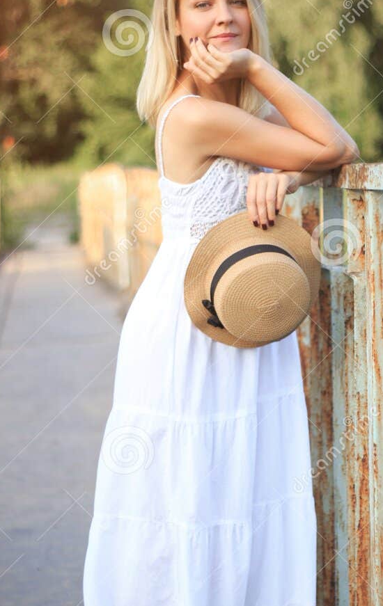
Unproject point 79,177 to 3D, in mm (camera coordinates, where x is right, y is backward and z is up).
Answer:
(-2951, -30794, 3325)

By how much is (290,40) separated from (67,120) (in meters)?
16.9

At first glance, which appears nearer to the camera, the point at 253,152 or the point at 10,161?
the point at 253,152

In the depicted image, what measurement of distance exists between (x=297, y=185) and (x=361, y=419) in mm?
553

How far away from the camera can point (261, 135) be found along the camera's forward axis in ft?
8.35

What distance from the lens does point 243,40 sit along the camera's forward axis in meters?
2.73

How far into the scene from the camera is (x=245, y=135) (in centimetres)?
254

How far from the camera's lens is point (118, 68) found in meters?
34.4

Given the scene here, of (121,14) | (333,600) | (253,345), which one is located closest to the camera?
(253,345)

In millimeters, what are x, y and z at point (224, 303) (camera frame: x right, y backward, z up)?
(70, -2430, -2)

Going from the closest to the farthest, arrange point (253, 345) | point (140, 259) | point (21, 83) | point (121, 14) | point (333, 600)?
point (253, 345)
point (333, 600)
point (140, 259)
point (121, 14)
point (21, 83)

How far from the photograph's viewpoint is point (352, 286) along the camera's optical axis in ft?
8.66

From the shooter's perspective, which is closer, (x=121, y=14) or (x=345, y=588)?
(x=345, y=588)

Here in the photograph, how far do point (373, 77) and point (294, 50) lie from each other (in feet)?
9.72

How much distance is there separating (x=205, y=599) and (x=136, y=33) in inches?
991

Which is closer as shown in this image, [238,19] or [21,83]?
[238,19]

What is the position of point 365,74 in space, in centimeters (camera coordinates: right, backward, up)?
(385, -2565, 507)

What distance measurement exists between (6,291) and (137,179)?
13.6ft

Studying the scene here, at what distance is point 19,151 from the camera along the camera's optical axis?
39.3 metres

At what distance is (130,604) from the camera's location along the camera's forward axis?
2655 millimetres

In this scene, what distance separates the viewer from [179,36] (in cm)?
273

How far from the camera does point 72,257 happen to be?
20423 millimetres

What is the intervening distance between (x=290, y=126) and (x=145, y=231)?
7377 mm
